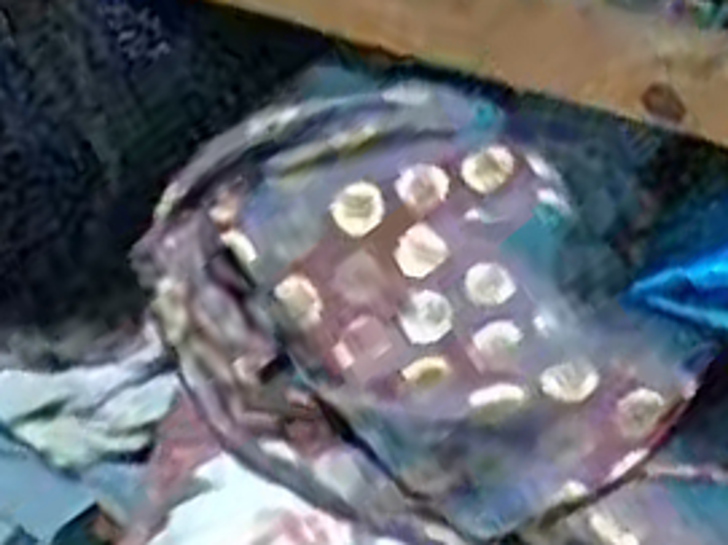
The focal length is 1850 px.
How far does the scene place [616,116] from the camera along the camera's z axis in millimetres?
573

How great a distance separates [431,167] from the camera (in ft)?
1.94

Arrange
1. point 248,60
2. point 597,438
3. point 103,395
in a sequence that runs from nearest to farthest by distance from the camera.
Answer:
1. point 597,438
2. point 248,60
3. point 103,395

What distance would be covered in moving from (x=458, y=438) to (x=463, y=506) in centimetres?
2.7

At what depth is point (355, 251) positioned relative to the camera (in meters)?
0.58

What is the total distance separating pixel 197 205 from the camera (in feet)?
1.95

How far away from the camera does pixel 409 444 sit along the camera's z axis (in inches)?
23.08

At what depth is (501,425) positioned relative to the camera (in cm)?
57.0

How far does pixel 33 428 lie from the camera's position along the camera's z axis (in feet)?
2.36

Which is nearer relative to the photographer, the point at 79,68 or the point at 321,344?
the point at 321,344

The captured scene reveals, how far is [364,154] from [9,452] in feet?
0.73

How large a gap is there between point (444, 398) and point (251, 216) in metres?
0.08

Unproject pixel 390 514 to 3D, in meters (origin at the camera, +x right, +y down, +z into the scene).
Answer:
(0.009, 0.079, 0.608)

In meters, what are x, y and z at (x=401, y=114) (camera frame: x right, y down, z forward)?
(0.012, -0.051, 0.600)

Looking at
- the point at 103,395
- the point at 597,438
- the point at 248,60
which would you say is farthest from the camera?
the point at 103,395

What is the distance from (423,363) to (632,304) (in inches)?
2.84

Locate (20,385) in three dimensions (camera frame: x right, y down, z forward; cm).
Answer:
(-12.9, 4.3, 71.2)

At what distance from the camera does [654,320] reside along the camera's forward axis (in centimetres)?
58.5

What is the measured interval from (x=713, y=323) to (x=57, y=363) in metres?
0.26

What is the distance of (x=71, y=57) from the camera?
64.9 cm

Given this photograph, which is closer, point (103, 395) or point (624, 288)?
point (624, 288)

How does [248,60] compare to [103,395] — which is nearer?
[248,60]

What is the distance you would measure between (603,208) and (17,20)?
0.701 feet
